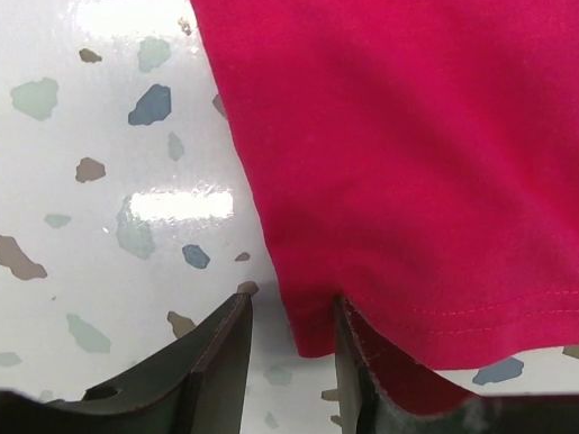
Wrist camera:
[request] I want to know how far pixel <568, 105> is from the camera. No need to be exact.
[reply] 12 centimetres
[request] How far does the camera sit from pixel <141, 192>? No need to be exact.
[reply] 14 centimetres
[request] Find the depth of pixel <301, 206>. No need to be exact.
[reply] 14 centimetres
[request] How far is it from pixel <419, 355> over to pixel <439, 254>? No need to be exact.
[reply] 4 centimetres
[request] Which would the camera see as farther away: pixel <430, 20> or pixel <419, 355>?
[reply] Pixel <419, 355>
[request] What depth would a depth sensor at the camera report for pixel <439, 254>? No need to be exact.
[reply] 14 centimetres
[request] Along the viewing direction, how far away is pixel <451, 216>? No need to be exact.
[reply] 13 centimetres
